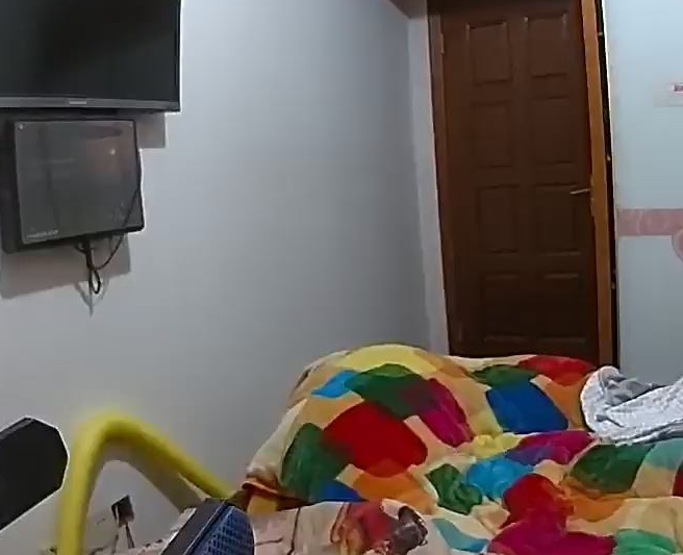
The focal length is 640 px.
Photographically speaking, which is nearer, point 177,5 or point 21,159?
point 21,159

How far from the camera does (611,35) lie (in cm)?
209.8

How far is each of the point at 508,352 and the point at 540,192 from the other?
824mm

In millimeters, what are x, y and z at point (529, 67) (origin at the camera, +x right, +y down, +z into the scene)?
(853, -1023, 2885)

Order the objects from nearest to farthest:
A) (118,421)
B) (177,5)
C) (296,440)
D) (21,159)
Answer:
(296,440) → (21,159) → (118,421) → (177,5)

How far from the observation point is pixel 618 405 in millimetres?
1157

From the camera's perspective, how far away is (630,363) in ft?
7.27

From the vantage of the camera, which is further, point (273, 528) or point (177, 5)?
point (177, 5)

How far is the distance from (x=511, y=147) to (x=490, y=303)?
30.91 inches

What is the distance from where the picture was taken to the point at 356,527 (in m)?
0.84

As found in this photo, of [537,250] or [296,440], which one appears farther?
[537,250]

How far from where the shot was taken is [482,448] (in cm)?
112.6

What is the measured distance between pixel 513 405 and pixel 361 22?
2.12 metres

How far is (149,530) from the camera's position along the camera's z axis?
1.66 m

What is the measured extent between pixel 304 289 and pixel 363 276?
440 millimetres

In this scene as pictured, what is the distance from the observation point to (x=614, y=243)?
7.217 feet

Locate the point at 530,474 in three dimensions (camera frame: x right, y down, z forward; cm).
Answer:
(29.2, 31.3, 95.5)

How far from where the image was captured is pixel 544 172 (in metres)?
2.91

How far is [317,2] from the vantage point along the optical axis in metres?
2.46

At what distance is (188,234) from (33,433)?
180.7cm

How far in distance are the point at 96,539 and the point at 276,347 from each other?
95.6 cm

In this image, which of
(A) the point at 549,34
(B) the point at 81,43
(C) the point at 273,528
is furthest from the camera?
(A) the point at 549,34

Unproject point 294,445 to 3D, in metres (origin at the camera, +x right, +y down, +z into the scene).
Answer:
(-0.091, 0.292, 1.120)
